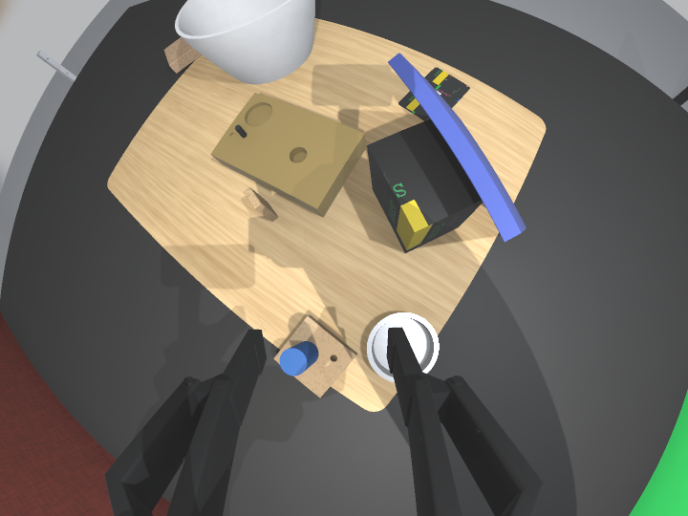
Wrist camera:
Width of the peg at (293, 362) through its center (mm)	24 millimetres
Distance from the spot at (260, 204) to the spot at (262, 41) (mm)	186 millimetres
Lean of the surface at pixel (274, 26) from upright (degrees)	8°
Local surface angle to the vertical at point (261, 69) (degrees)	15°
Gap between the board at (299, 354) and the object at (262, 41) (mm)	296 millimetres
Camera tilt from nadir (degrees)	11°
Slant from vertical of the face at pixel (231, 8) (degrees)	13°
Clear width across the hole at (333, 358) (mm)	7 millimetres
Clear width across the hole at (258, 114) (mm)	35 millimetres
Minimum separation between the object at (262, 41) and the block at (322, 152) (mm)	32 millimetres
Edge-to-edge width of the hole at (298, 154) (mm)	19 millimetres
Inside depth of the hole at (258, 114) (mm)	6 millimetres
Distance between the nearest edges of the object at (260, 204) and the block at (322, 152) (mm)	14 millimetres
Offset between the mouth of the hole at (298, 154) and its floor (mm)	12 millimetres
